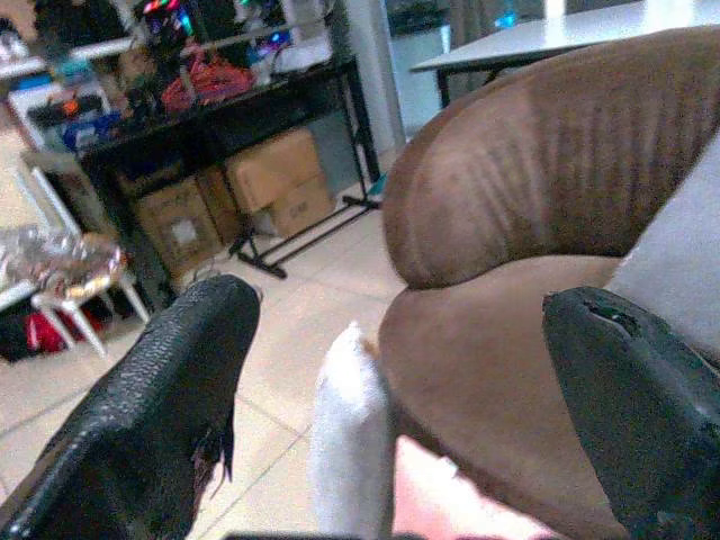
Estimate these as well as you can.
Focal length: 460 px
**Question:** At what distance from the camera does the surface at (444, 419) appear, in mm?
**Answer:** ~651 millimeters

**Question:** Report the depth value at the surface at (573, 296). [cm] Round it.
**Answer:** ~9 centimeters

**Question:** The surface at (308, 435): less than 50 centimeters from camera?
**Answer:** no

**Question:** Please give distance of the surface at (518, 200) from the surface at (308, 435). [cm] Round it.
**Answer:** ~75 centimeters

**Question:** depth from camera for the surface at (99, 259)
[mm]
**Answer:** ~1599 millimeters

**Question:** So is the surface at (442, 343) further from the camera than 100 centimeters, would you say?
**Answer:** no

